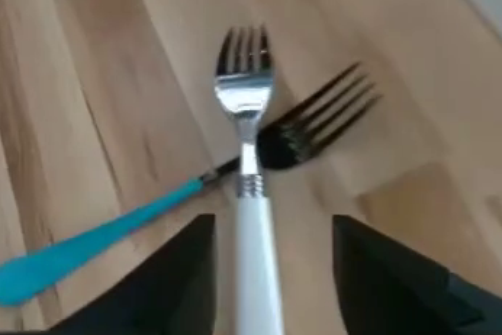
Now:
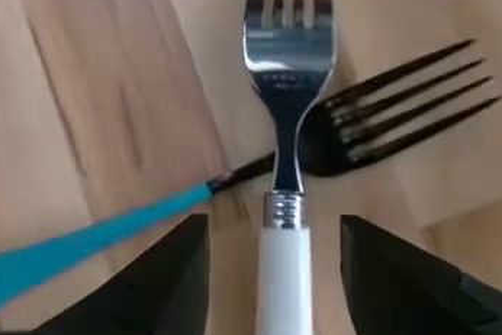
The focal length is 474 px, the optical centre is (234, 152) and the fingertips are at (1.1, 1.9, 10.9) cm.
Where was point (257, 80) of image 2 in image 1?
[226, 107]
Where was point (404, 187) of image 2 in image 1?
[337, 169]
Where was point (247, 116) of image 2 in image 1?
[225, 135]
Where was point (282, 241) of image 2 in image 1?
[248, 207]
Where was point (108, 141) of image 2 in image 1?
[133, 162]
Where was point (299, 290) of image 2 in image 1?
[265, 255]
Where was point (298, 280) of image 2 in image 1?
[263, 244]
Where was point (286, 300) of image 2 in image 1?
[255, 269]
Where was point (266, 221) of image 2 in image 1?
[238, 193]
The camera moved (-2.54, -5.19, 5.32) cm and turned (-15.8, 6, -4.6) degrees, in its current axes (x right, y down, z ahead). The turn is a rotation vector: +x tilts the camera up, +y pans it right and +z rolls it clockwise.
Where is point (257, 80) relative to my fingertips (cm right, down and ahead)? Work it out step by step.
Match in image 1: (226, 107)
Lens distortion: small
Corrected for the turn = (226, 107) rotated by (15.8, -6, 4.6) degrees = (183, -36)
Parallax in y = -36 - 80 = -116 px
Pixels from centre = -36 - 152 = -188 px
Depth = (focal length * move down - pixels from centre * move ahead) / parallax = (474 * (-5.19) - (-188) * 5.32) / (-116) = (-2460.06 - (-1000.16)) / (-116) = -1459.9 / (-116) = 12.6 cm
Right of the camera = (x - centre x) * depth / focal length = (257 - 234) * 12.6 / 474 = 0.6 cm
Down from the camera = (y - centre y) * depth / focal length = (80 - 152) * 12.6 / 474 = -1.9 cm
Offset = (right, down, depth) - fingertips = (0.6, -1.9, 12.6) - (1.1, 1.9, 10.9) = (-0.5, -3.8, 1.7) cm
Between the fingers? no
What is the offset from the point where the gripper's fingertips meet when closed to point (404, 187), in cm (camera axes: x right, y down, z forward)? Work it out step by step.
Match in image 1: (337, 169)
Lens distortion: small
Corrected for the turn = (337, 169) rotated by (15.8, -6, 4.6) degrees = (291, 43)
Parallax in y = 43 - 187 = -144 px
Pixels from centre = 43 - 152 = -109 px
Depth = (focal length * move down - pixels from centre * move ahead) / parallax = (474 * (-5.19) - (-109) * 5.32) / (-144) = (-2460.06 - (-579.88)) / (-144) = -1880.18 / (-144) = 13.1 cm
Right of the camera = (x - centre x) * depth / focal length = (404 - 234) * 13.1 / 474 = 4.7 cm
Down from the camera = (y - centre y) * depth / focal length = (187 - 152) * 13.1 / 474 = 1.0 cm
Offset = (right, down, depth) - fingertips = (4.7, 1.0, 13.1) - (1.1, 1.9, 10.9) = (3.6, -0.9, 2.2) cm
Between the fingers? no
